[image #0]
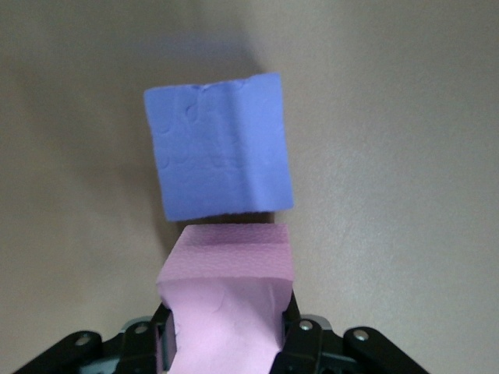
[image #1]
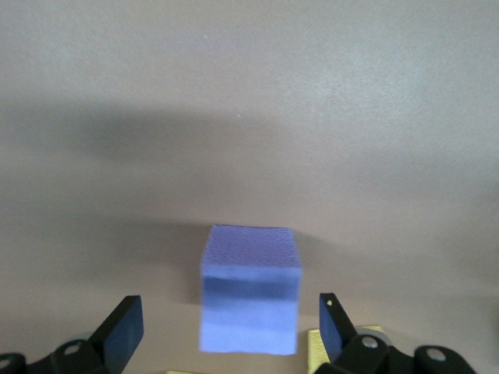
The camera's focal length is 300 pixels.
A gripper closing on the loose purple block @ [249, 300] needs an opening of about fifty-eight millimetres.
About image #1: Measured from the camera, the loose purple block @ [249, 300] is one hundred seventy-nine millimetres away.
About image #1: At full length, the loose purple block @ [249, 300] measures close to eighty-two millimetres.
